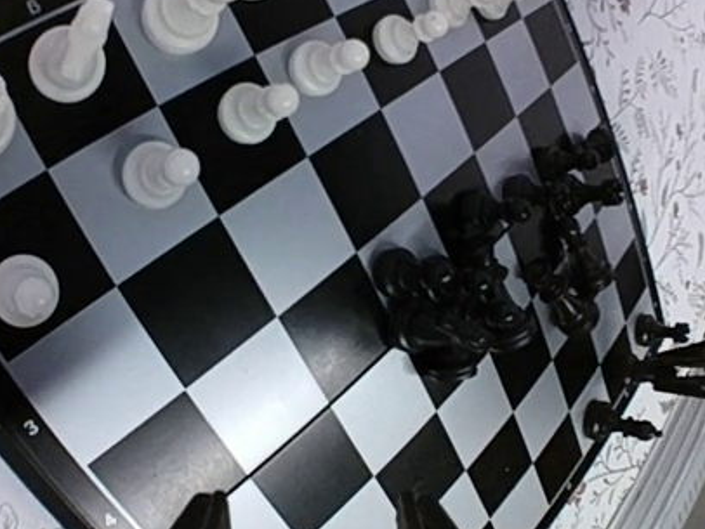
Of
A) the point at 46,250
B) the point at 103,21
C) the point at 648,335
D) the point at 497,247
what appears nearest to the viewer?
the point at 103,21

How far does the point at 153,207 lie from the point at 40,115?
34mm

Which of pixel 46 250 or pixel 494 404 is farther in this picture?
pixel 494 404

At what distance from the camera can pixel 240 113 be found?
13.9cm

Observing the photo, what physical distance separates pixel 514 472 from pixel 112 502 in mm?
159

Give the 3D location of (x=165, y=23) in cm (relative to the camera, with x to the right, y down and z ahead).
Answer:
(-4.3, -5.6, 12.6)

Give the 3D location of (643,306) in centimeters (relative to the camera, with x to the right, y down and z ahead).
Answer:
(15.7, 2.4, 29.4)

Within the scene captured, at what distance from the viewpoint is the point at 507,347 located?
0.195m

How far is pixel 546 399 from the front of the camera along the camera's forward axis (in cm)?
23.6

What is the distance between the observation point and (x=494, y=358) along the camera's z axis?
21.3 cm

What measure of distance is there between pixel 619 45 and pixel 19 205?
1.065 feet

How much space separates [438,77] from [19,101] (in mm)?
132

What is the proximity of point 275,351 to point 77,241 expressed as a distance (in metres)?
0.060

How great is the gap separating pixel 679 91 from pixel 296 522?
0.382 meters

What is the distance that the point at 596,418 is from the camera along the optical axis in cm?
25.8

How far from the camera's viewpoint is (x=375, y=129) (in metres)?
0.175

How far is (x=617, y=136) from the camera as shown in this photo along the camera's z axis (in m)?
0.306

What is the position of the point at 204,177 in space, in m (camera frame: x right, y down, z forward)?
(-0.037, -0.021, 0.142)

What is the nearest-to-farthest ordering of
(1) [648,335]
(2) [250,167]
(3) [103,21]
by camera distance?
1. (3) [103,21]
2. (2) [250,167]
3. (1) [648,335]

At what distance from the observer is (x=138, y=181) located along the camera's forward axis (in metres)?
0.126

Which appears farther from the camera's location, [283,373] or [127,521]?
[283,373]

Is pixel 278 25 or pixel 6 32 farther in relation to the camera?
pixel 278 25

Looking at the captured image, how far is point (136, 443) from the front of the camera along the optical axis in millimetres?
134
